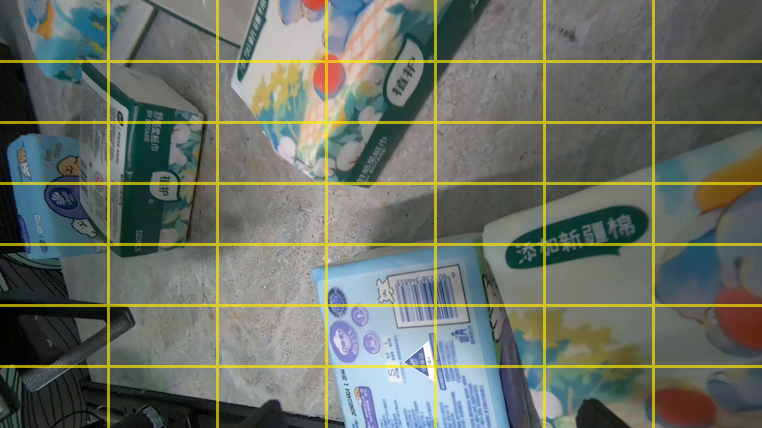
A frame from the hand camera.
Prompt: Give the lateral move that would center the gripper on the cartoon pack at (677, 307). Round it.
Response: 8 centimetres right.

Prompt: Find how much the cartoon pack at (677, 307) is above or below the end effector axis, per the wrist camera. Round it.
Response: 3 centimetres up.

